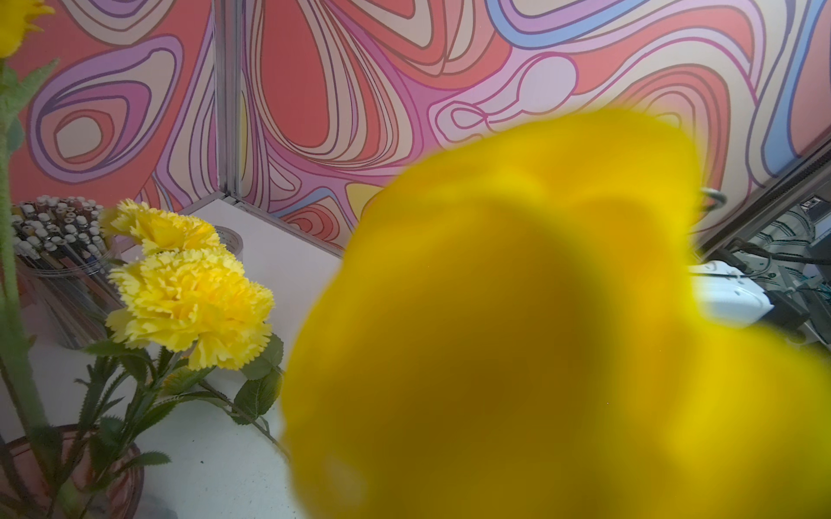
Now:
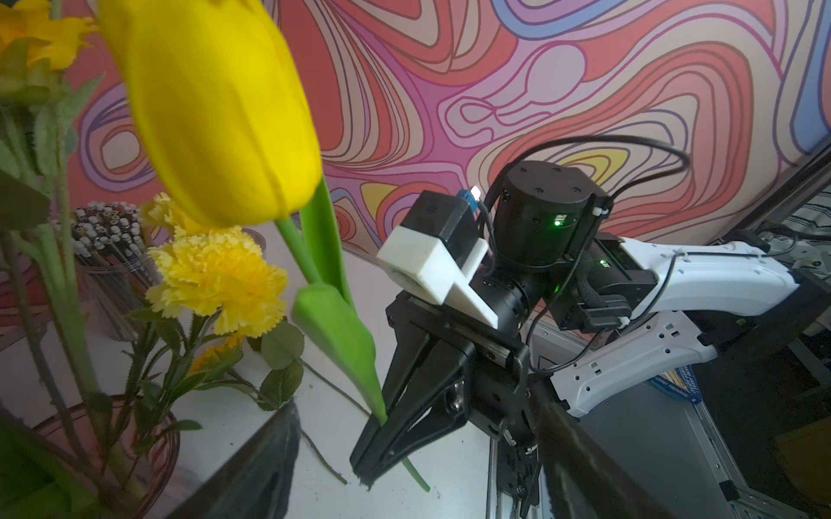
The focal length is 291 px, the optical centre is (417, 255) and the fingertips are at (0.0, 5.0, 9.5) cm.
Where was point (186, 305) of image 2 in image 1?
[156, 339]
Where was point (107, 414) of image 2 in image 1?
[56, 449]
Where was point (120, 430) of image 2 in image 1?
[72, 465]
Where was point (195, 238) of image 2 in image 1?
[167, 255]
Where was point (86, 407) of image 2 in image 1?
[30, 441]
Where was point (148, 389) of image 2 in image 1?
[107, 424]
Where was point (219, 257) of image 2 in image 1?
[195, 279]
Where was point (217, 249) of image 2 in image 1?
[193, 270]
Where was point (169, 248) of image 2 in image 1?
[136, 270]
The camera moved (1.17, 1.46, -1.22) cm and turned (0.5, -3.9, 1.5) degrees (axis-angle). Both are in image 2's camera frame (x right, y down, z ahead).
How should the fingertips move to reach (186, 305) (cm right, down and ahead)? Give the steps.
Match in image 1: (156, 339)
Lens distortion: small
With the camera's turn undone = (156, 339) rotated by (-0.5, 3.9, -1.5) degrees = (191, 343)
Parallax in y = 343 - 305 = 38 px
Pixels from centre = 343 - 255 = 88 px
Depth = (focal length × move down - pixels from centre × move ahead) / parallax = (291 × 1.46 - 88 × (-1.22)) / 38 = (424.86 - (-107.36)) / 38 = 532.22 / 38 = 14.0 cm
Right of the camera = (x - centre x) × depth / focal length = (186 - 417) × 14.0 / 291 = -11.1 cm
Down from the camera = (y - centre y) × depth / focal length = (305 - 255) × 14.0 / 291 = 2.4 cm
From the fingertips = (right, down, depth) - fingertips = (-11.1, 2.4, 14.0) - (0.0, 5.0, 9.5) = (-11.1, -2.6, 4.5) cm
Between the fingers? no
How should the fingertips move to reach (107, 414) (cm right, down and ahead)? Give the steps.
Match in image 1: (56, 449)
Lens distortion: small
With the camera's turn undone = (56, 449) rotated by (-0.5, 3.9, -1.5) degrees = (105, 446)
Parallax in y = 446 - 414 = 32 px
Pixels from centre = 446 - 255 = 191 px
Depth = (focal length × move down - pixels from centre × move ahead) / parallax = (291 × 1.46 - 191 × (-1.22)) / 32 = (424.86 - (-233.02)) / 32 = 657.88 / 32 = 20.6 cm
Right of the camera ≈ -22.0 cm
Down from the camera ≈ 10.6 cm
From the fingertips = (right, down, depth) - fingertips = (-22.0, 10.6, 20.6) - (0.0, 5.0, 9.5) = (-22.0, 5.6, 11.1) cm
Between the fingers? no
